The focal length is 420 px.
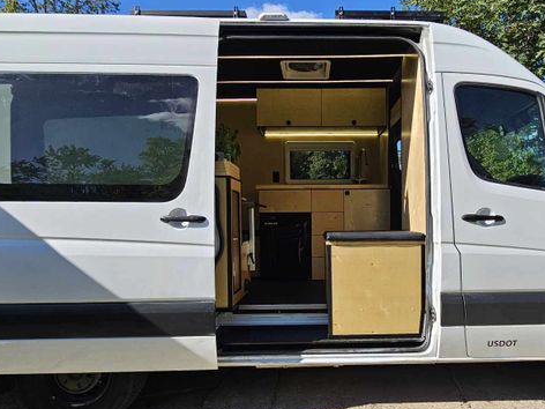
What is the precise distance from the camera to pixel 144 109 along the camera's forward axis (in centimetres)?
280

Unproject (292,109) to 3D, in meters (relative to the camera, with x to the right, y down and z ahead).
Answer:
(0.30, -1.24, 5.60)

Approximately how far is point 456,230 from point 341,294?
0.89 meters

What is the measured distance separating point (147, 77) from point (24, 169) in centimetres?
92

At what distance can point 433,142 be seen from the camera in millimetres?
2720

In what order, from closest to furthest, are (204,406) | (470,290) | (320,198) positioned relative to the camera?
(470,290) < (204,406) < (320,198)

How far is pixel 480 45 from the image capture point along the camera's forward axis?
2.84m

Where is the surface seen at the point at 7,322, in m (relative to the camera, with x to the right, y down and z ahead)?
(-1.54, 0.71, 2.63)

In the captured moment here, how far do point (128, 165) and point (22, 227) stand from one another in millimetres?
691

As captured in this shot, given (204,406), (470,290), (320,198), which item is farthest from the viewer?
(320,198)

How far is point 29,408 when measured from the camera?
9.48ft

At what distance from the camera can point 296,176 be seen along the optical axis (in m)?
6.04

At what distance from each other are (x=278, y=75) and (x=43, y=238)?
2855 mm

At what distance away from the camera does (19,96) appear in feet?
9.21

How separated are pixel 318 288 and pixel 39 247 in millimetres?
2702

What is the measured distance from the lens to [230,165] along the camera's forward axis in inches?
135

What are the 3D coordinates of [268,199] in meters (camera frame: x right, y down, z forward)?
(-0.02, -0.05, 5.46)

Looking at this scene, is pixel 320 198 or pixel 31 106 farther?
pixel 320 198

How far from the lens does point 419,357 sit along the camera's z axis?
2.66 metres

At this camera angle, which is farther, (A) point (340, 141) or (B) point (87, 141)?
(A) point (340, 141)

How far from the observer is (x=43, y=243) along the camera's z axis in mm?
2629

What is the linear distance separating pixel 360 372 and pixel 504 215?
178cm
